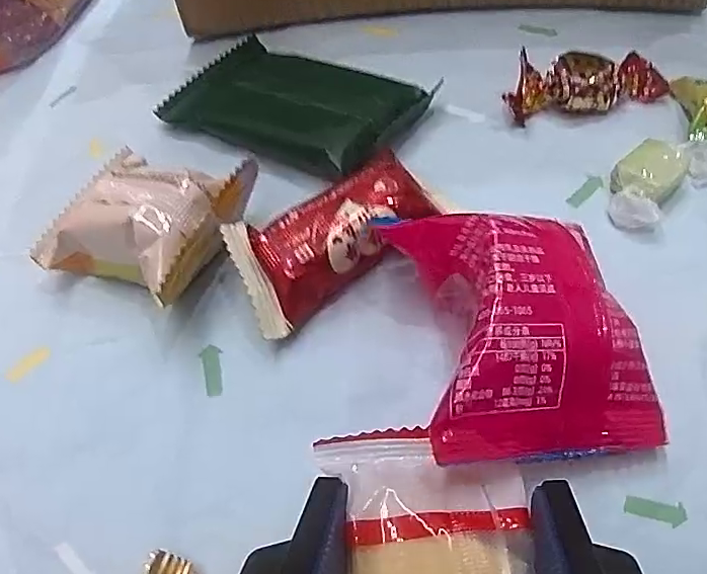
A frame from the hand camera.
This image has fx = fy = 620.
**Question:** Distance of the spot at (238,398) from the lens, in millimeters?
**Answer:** 154 millimeters

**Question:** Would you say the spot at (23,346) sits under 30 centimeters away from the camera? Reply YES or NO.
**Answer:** YES

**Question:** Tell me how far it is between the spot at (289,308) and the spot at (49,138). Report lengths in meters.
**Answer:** 0.156 meters

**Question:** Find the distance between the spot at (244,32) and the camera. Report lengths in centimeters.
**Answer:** 25.6 centimeters

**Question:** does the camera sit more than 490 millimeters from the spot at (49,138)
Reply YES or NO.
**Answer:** NO

